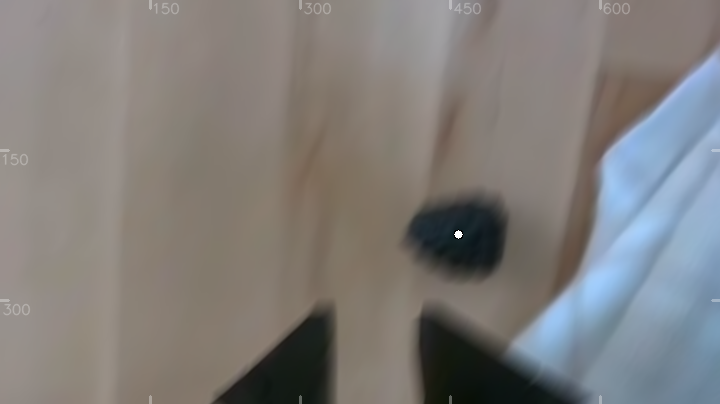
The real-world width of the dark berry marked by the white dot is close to 0.03 m.
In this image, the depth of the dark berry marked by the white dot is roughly 0.14 m.
